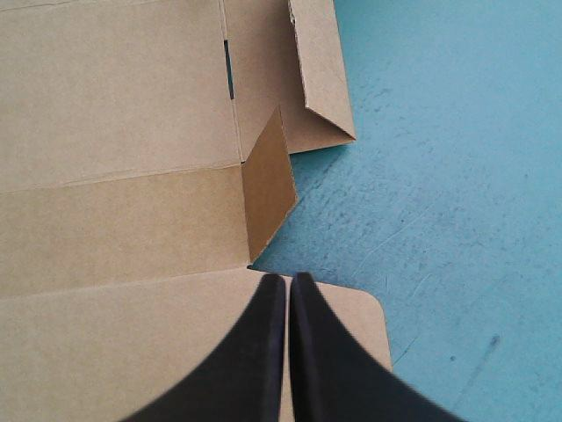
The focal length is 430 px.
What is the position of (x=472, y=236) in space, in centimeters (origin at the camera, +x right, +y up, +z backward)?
(16.4, -4.0, -37.2)

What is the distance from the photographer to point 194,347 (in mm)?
350

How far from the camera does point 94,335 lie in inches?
13.84

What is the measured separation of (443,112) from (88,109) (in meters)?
0.322

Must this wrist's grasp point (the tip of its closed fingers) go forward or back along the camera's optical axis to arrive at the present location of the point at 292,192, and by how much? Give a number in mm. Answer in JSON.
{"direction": "forward", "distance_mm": 162}

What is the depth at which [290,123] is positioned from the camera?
38.9 centimetres

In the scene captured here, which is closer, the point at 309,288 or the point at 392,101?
the point at 309,288

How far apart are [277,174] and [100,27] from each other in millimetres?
242

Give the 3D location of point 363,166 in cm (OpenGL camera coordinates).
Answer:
(7.5, 2.1, -38.7)

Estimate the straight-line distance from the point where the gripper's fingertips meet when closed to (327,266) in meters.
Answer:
0.250

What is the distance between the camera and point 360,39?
415 millimetres

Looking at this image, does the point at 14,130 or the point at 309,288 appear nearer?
the point at 309,288

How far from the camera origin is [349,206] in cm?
37.9

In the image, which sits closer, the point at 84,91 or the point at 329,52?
the point at 329,52

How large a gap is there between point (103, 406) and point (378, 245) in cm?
25.3

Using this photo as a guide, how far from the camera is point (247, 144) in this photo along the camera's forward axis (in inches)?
15.26

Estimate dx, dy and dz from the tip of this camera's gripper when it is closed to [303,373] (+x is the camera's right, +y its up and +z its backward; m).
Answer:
(0.003, 0.000, 0.046)

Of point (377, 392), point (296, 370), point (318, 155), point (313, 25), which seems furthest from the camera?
point (318, 155)

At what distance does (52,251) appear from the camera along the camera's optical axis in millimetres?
365

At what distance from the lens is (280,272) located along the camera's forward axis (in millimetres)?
367

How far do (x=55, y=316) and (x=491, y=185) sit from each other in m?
0.382

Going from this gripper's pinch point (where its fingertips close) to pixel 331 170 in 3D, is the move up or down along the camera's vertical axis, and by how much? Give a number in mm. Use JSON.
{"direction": "up", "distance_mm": 50}

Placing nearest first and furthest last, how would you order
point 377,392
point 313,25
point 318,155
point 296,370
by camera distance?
1. point 377,392
2. point 296,370
3. point 313,25
4. point 318,155

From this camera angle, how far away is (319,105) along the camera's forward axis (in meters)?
0.302

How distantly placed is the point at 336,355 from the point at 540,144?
39.0 centimetres

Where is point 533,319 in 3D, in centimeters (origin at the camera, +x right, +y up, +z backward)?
(20.7, -10.5, -35.7)

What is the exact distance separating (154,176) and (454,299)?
27.5 cm
